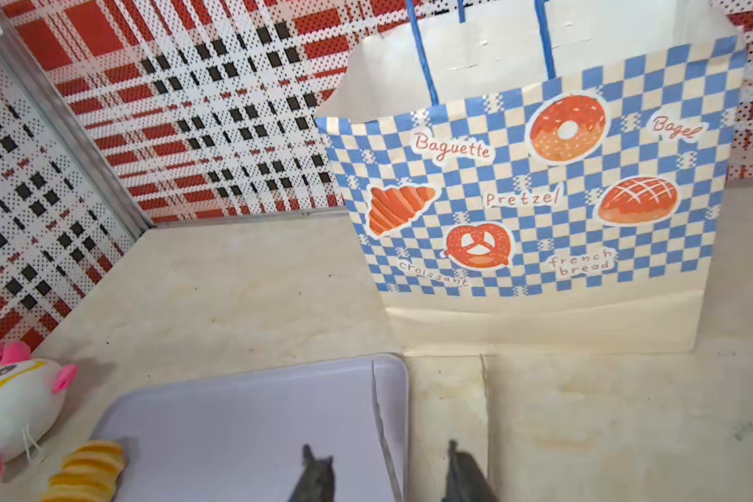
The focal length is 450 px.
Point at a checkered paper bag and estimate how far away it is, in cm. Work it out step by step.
Position in the image: (530, 197)
Endpoints: (328, 142), (725, 175)
Size in pixels = √((725 - 328)² + (175 - 142)²) = 398 px
True size ≈ 27.5 cm
Distance from the camera = focal length · true size / size in pixels = 450 · 27.5 / 398 = 31.1 cm
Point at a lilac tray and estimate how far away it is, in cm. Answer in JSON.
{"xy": [213, 436], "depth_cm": 48.1}
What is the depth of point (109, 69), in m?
0.736
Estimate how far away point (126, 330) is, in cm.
67.1
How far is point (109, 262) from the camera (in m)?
0.900
